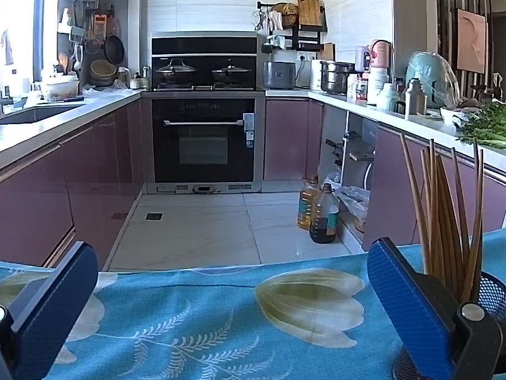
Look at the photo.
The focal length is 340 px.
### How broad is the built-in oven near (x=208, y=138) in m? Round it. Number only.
0.9

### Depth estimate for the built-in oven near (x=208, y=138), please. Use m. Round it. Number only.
2.4

